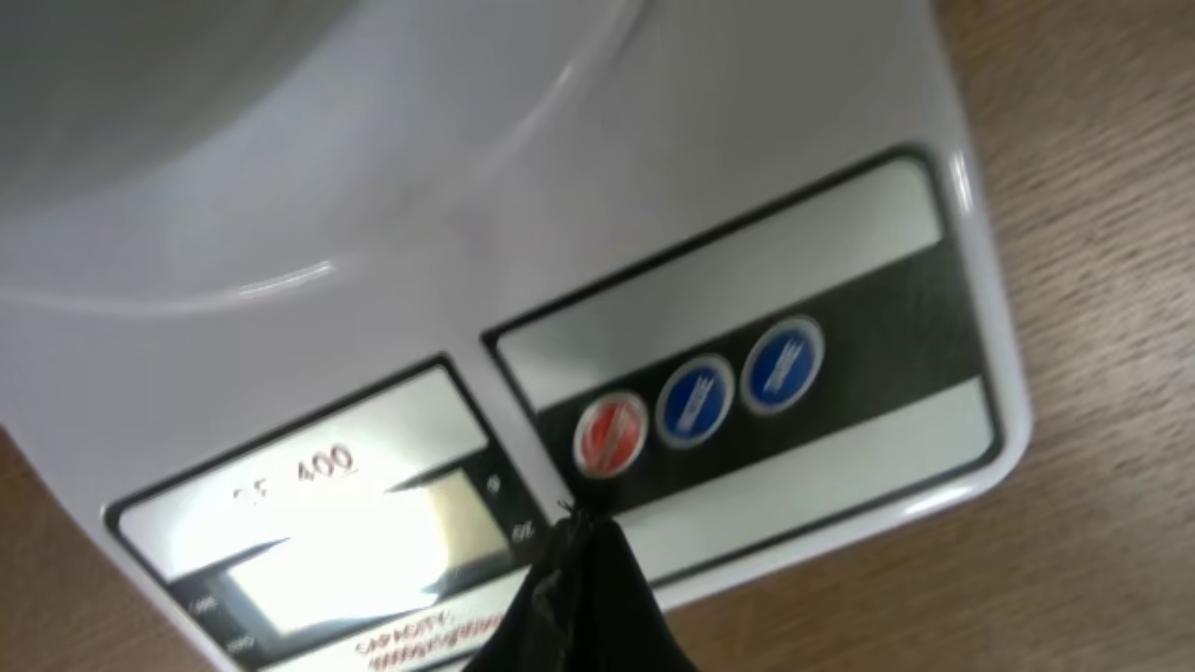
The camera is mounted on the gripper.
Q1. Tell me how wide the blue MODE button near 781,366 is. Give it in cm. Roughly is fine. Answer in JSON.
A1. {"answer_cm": 1}

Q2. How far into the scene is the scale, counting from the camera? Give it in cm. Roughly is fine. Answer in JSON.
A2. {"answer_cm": 9}

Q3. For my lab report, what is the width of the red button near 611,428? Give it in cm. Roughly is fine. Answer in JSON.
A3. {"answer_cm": 1}

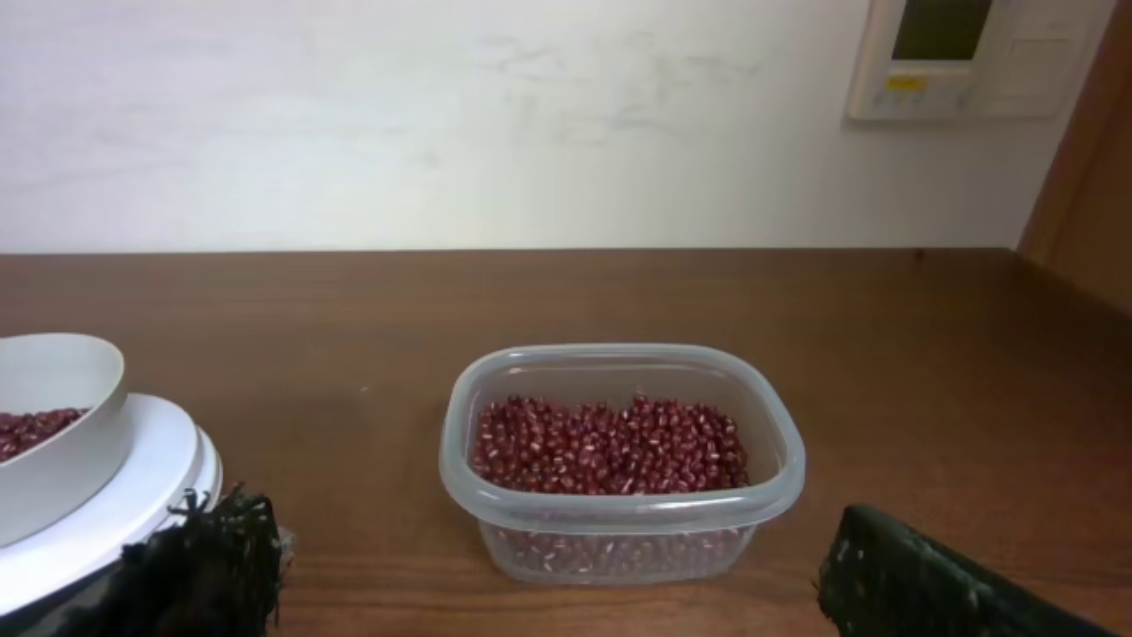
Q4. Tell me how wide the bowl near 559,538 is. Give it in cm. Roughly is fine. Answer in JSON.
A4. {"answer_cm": 15}

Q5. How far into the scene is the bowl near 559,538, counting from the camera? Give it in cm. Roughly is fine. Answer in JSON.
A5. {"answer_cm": 24}

